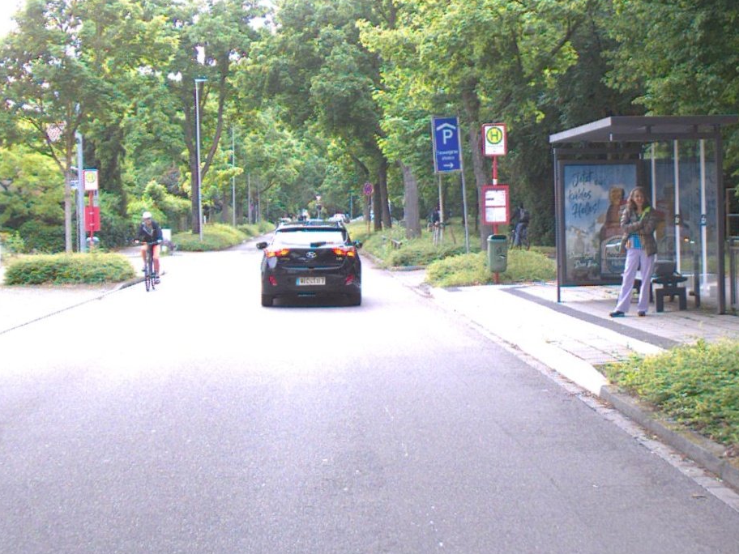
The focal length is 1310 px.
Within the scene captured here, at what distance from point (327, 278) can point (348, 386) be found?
35.2ft

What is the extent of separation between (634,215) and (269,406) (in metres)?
7.81

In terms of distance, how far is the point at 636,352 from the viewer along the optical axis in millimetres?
11573

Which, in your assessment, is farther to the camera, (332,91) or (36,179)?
(36,179)

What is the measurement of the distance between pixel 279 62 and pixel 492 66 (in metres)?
24.3

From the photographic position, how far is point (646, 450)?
28.5ft

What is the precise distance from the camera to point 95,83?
33.1 metres

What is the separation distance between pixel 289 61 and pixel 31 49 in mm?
17720

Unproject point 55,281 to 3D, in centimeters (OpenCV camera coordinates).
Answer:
(-773, 8, 3286)

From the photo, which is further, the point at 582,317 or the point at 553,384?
the point at 582,317

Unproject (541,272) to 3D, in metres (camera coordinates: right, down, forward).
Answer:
(3.53, -0.08, 26.68)

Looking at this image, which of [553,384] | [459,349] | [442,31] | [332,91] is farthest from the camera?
[332,91]

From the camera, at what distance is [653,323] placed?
15391 mm

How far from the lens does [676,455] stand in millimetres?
8446

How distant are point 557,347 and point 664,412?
4.17 metres

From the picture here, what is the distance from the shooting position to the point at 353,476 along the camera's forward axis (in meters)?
7.98

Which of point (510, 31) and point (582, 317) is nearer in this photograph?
point (582, 317)

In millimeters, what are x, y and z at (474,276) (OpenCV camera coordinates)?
(2128, -12, 26507)

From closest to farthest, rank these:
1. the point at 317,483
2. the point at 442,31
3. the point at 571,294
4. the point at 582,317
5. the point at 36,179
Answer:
the point at 317,483
the point at 582,317
the point at 571,294
the point at 442,31
the point at 36,179

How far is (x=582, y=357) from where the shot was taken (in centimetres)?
1250

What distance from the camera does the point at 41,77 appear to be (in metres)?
32.2

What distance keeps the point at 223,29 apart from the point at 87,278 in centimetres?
3690

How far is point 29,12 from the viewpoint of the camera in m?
33.0
